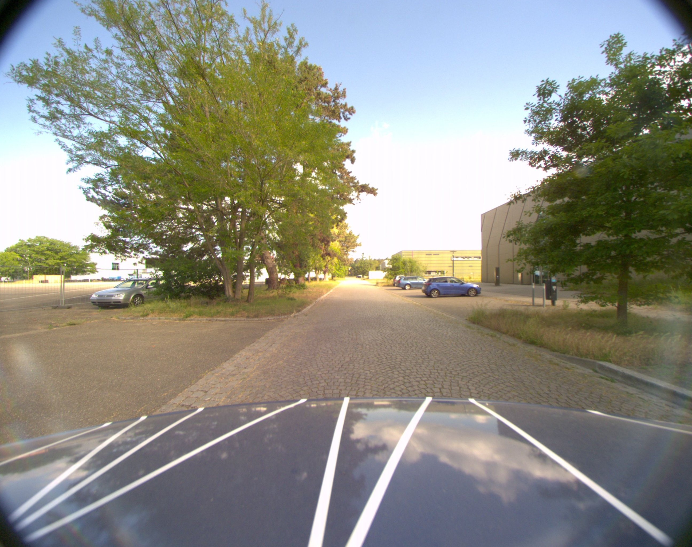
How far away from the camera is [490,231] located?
33238 mm

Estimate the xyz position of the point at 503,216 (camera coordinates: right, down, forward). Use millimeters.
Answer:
(19430, -7396, 30279)

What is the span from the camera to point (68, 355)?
5204mm

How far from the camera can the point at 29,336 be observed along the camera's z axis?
7.20 metres

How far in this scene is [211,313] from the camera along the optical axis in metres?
9.44

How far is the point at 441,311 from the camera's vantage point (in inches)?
468

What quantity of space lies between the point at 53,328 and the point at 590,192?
16109mm

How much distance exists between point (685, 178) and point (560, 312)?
680 cm

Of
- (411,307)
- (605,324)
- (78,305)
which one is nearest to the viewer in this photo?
(605,324)

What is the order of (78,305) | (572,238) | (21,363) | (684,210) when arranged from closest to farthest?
(684,210), (21,363), (572,238), (78,305)

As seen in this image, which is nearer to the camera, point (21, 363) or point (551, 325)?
point (21, 363)

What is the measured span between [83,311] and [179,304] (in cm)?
543

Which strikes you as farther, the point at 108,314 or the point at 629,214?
the point at 108,314

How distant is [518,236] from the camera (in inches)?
259

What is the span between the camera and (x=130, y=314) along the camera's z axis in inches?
390

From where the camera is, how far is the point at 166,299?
1092 centimetres

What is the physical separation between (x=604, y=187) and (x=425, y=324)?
5.56 m

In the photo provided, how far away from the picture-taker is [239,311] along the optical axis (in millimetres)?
9958

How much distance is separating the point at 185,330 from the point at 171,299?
4473 mm

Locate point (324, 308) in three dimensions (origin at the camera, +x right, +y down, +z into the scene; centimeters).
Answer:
(-117, 169, 1261)

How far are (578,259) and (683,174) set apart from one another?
2.30 m

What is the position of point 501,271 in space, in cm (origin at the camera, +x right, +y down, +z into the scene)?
(1951, -58, 3076)
